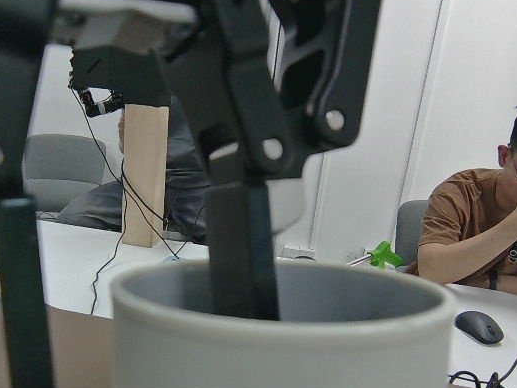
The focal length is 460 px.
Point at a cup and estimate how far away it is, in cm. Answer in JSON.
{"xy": [335, 387], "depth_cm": 10.0}
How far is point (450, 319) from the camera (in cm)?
12.3
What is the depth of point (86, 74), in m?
1.248
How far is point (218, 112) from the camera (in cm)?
13.4
